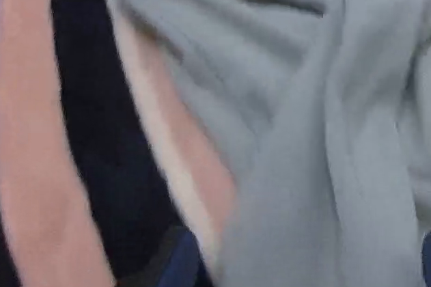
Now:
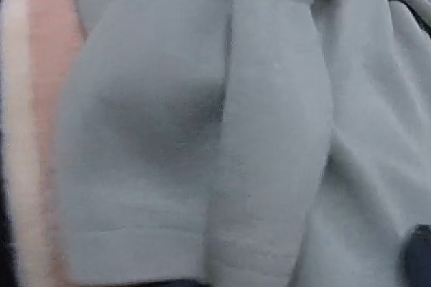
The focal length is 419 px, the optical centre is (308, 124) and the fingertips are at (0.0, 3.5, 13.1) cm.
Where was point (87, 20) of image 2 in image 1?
[239, 179]
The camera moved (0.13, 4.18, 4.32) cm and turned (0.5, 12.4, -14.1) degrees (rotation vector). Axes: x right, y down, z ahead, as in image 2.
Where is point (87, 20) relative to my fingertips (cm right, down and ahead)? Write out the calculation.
In image 1: (239, 179)
Lens distortion: too large to triangulate
Depth by eye ≈ 11.1 cm
Right of the camera ≈ -6.7 cm
Down from the camera ≈ -3.2 cm
From the fingertips = (right, down, depth) − fingertips = (-6.7, -3.2, 11.1) − (0.0, 3.5, 13.1) = (-6.7, -6.7, -2.0) cm
Would closing now pinch that exact spot? no
